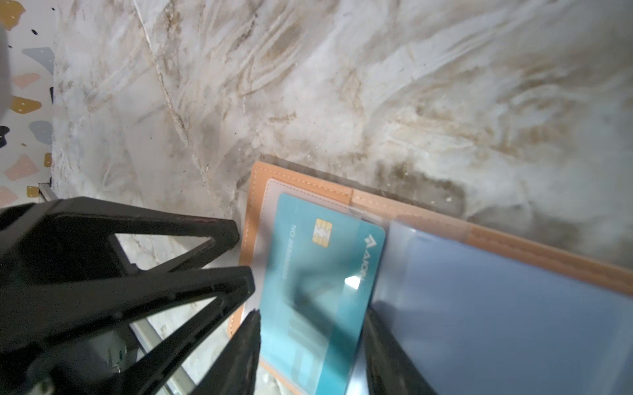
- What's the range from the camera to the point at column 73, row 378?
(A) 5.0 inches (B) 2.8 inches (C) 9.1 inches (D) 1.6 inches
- B
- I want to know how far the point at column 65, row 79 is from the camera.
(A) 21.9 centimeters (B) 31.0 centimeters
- B
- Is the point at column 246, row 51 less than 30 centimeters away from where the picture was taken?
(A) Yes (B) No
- A
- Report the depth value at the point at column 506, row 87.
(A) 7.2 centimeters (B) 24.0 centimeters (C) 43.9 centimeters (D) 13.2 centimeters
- A
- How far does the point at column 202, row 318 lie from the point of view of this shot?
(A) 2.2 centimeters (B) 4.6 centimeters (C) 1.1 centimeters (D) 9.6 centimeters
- D
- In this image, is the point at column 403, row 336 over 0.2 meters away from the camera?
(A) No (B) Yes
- A
